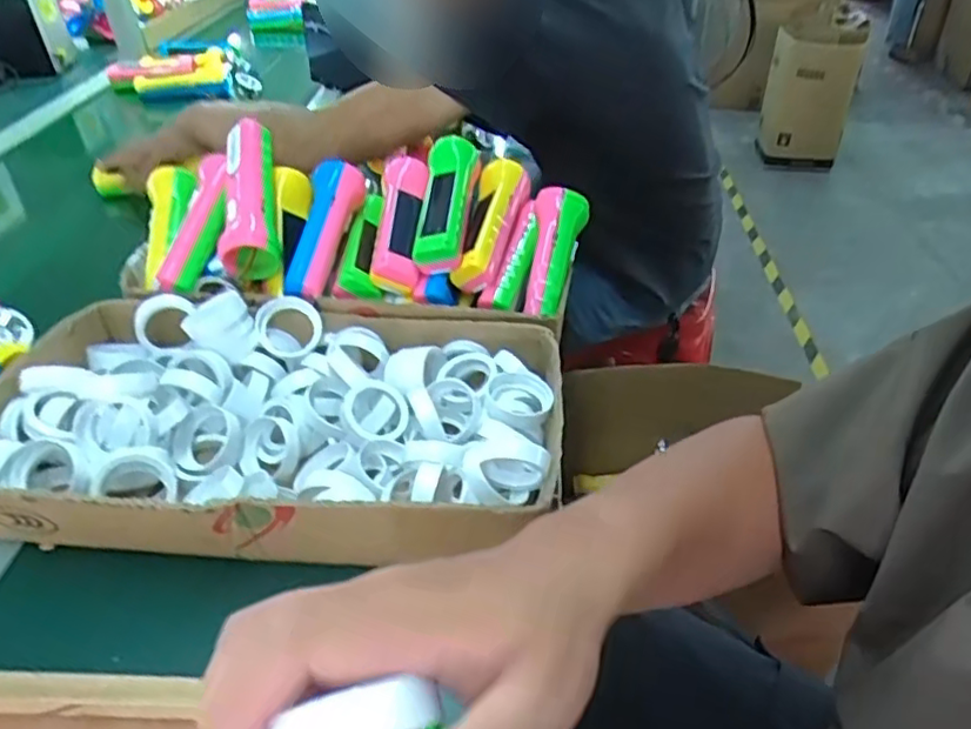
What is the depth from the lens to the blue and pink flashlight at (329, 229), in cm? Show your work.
Opposite edges: (345, 162), (308, 299)
Real span parallel to the image plane ≈ 13.3 cm
Apparent span = √((345 − 308)² + (299 − 162)²) = 142 px
Focal length ≈ 700 px
Distance = focal length × real span / apparent span = 700 × 13.3 / 142 = 65.6 cm
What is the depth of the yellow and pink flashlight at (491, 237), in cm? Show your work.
Opposite edges: (513, 160), (472, 293)
Real span parallel to the image plane ≈ 13.5 cm
Apparent span = √((513 − 472)² + (293 − 160)²) = 139 px
Distance = focal length × real span / apparent span = 700 × 13.5 / 139 = 68.0 cm
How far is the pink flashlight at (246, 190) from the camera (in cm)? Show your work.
Opposite edges: (250, 119), (249, 281)
Real span parallel to the image plane ≈ 15.0 cm
Apparent span = √((250 − 249)² + (281 − 119)²) = 162 px
Distance = focal length × real span / apparent span = 700 × 15.0 / 162 = 64.8 cm
